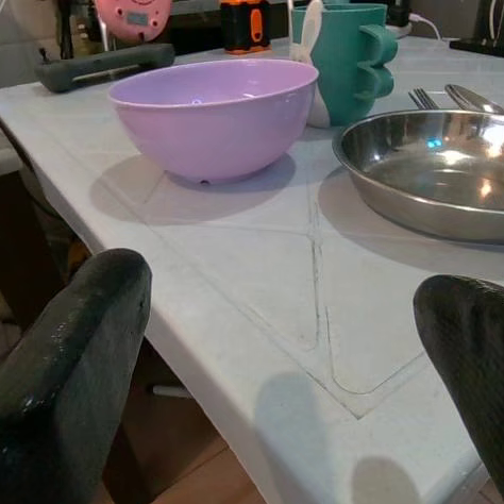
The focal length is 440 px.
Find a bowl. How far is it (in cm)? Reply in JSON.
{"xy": [213, 111], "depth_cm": 24.3}
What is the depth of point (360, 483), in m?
0.126
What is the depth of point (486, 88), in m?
0.487
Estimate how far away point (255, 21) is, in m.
0.746
